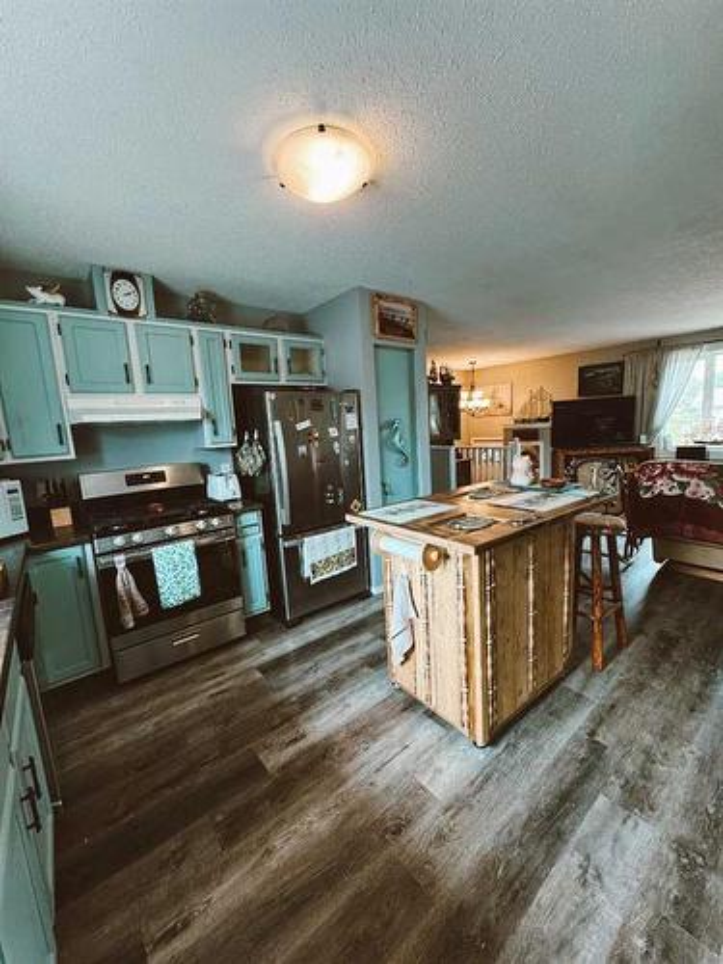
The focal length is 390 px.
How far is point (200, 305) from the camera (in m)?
2.871
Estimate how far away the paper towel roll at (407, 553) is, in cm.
175.7
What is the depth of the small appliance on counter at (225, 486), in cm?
288.3
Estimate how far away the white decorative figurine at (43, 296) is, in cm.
227.9
